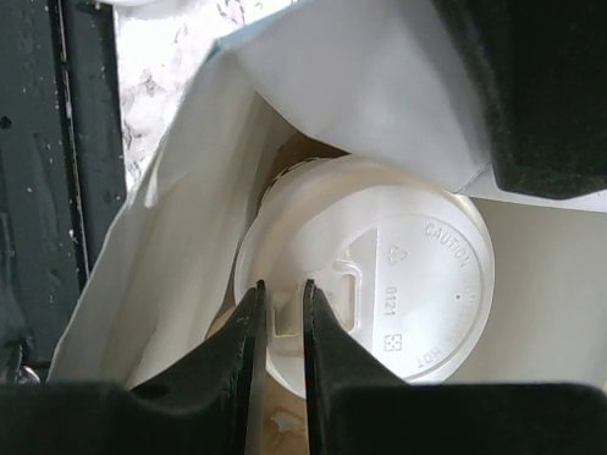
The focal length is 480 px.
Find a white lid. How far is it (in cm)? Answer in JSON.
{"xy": [396, 250], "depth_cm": 14.9}
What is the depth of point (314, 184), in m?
0.147
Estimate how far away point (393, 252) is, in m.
0.149
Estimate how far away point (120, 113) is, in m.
0.302
